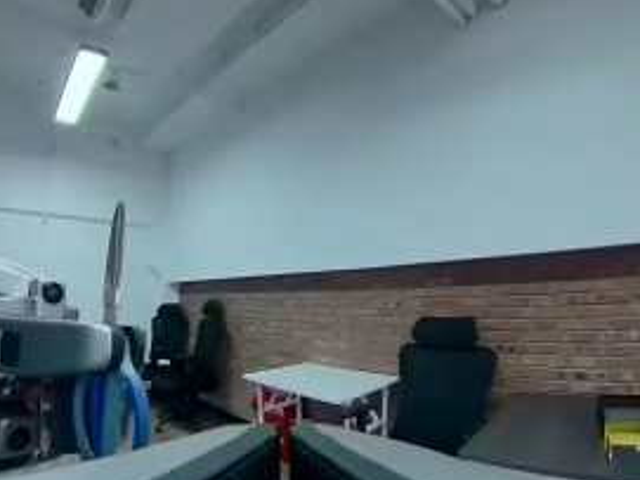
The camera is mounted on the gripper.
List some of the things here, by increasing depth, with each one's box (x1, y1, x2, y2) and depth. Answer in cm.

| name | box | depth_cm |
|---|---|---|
| black office chair | [390, 317, 498, 454] | 157.1 |
| white table | [243, 364, 397, 437] | 182.6 |
| ceiling light | [54, 47, 109, 125] | 213.3 |
| black office chair | [142, 303, 189, 409] | 343.8 |

